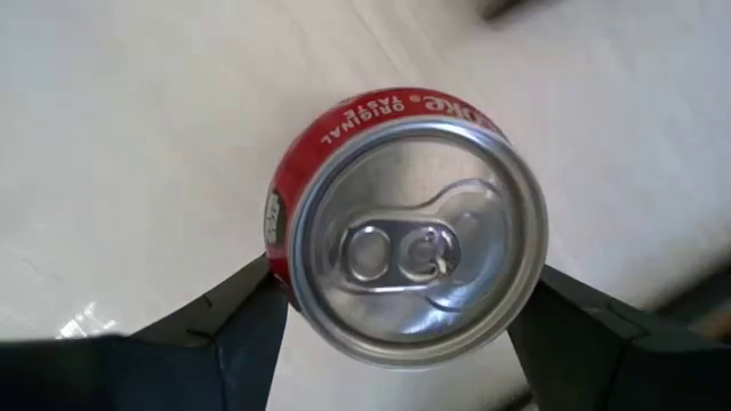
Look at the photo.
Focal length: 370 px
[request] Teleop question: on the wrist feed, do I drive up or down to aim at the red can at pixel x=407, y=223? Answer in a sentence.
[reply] To be aimed dead at the red can at pixel x=407, y=223, I should move in my camera view up.
